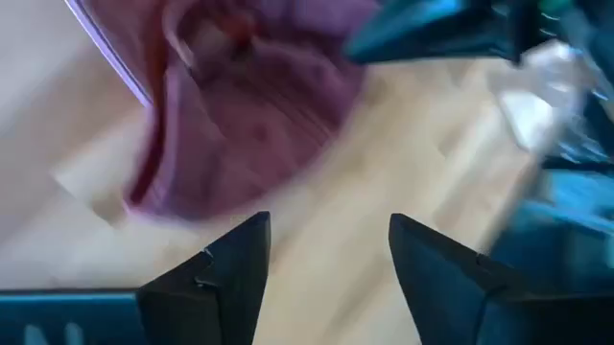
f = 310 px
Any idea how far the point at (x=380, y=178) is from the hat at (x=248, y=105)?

About 13.5 cm

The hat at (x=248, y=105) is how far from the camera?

About 21.9 cm

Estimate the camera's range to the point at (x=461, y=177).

About 33.8 cm

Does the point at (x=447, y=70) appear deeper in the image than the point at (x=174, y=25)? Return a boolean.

True

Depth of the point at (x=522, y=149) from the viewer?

About 39.0 cm

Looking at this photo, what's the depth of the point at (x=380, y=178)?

About 28.3 cm

